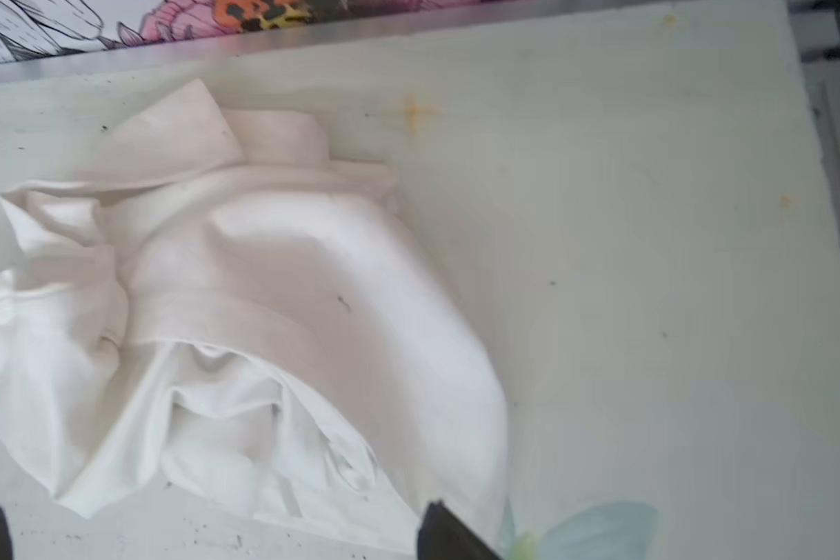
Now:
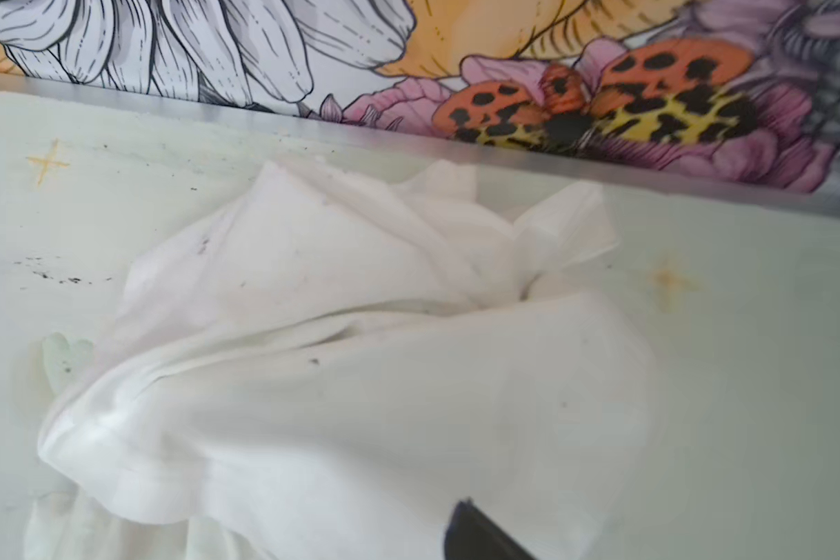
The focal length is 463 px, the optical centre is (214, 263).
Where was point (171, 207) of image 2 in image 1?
[7, 171]
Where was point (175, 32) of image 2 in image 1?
out of view
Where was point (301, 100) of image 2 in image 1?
[99, 34]
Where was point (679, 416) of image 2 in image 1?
[426, 223]
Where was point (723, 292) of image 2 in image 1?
[456, 109]
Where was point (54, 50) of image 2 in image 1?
out of view
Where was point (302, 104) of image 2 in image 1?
[102, 38]
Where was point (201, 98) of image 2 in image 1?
[16, 57]
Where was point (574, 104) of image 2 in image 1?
out of view
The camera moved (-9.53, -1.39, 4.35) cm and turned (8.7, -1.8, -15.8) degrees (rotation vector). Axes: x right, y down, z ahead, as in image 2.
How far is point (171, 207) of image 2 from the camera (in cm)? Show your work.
Match in image 1: (7, 171)
Lens distortion: small
Corrected for the turn = (7, 171) rotated by (-8.7, 1.8, 15.8) degrees = (51, 194)
Shift in x = 51 - 171 = -120 px
Pixels from centre = 51 - 214 = -163 px
Depth = (focal length * move right - pixels from centre * move ahead) / shift = (463 * (-9.53) - (-163) * 4.35) / (-120) = (-4412.39 - (-709.05)) / (-120) = -3703.34 / (-120) = 30.9 cm
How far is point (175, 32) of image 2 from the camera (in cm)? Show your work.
Match in image 1: out of view, so can't triangulate
Depth by eye ≈ 30.0 cm
